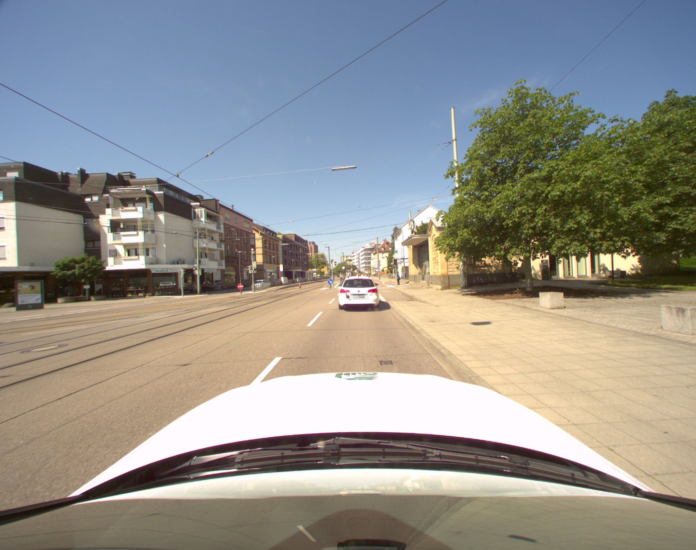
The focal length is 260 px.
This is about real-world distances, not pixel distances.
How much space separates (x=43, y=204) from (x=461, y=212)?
135ft

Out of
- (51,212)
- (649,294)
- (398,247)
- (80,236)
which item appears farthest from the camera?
(398,247)

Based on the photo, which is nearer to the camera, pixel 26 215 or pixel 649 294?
pixel 649 294

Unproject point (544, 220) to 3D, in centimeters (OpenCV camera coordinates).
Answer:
(830, -228, 1127)

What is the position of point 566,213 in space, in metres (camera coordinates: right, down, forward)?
(9.61, -2.65, 11.72)

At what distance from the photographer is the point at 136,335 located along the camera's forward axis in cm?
794

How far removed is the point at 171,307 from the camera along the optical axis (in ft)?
53.0

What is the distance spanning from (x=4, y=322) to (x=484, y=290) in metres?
26.2

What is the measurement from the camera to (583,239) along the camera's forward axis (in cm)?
1052

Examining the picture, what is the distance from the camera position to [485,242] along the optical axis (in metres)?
12.4

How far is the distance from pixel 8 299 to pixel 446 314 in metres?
40.8

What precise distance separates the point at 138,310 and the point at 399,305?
52.8 feet

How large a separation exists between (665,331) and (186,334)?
11.4 metres

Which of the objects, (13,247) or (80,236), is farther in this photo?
(80,236)

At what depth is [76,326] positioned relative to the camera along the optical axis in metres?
10.3

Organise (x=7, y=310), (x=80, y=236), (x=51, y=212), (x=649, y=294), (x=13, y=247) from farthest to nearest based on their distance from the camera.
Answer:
(x=80, y=236) → (x=51, y=212) → (x=13, y=247) → (x=7, y=310) → (x=649, y=294)

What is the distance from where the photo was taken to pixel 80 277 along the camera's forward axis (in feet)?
85.0

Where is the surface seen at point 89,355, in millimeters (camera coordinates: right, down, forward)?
(-5822, 1801, 5759)

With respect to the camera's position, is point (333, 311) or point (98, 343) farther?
point (333, 311)

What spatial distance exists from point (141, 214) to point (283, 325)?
3138 cm

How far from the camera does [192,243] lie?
119 feet

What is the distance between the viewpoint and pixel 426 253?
2287 centimetres

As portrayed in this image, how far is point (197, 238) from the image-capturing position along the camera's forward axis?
32713mm
